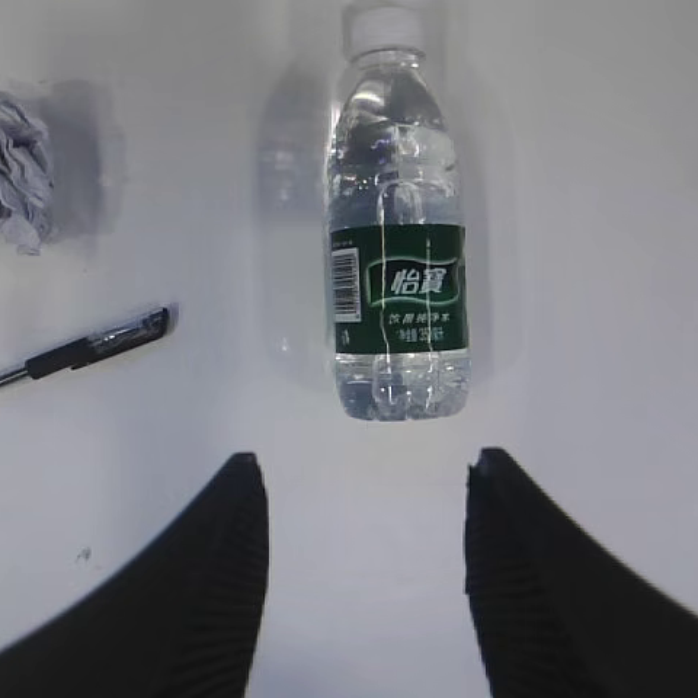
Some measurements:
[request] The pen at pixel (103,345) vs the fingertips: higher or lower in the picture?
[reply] higher
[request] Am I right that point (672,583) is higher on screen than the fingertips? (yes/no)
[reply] no
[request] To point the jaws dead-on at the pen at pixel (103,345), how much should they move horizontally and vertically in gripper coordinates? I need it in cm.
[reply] left by 12.0 cm, down by 7.6 cm
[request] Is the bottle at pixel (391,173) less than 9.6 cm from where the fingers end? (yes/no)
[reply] no
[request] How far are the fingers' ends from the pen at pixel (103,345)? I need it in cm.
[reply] 25.1 cm
